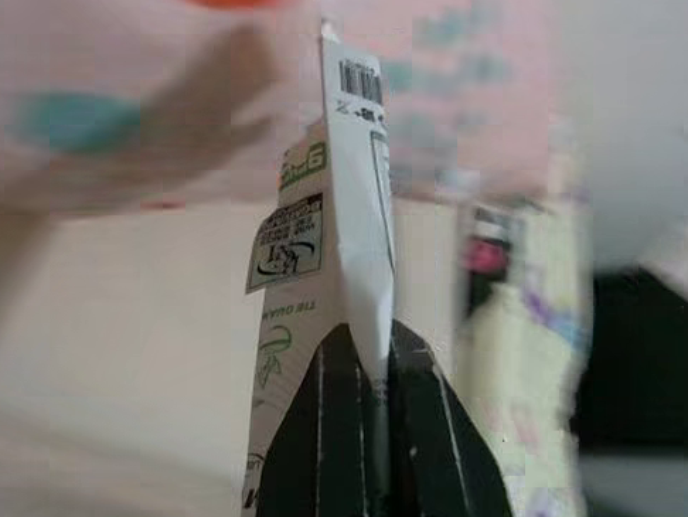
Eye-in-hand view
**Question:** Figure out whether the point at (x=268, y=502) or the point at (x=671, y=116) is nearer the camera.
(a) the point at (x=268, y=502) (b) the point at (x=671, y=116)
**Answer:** a

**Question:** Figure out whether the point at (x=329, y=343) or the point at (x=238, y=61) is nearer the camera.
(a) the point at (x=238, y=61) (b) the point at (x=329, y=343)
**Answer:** b

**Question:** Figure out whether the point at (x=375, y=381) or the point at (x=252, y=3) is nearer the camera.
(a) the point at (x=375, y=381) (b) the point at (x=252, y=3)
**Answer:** a

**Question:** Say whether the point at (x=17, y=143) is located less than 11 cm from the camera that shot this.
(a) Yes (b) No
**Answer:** b

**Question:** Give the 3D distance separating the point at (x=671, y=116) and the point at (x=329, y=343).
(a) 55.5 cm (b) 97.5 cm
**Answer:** b

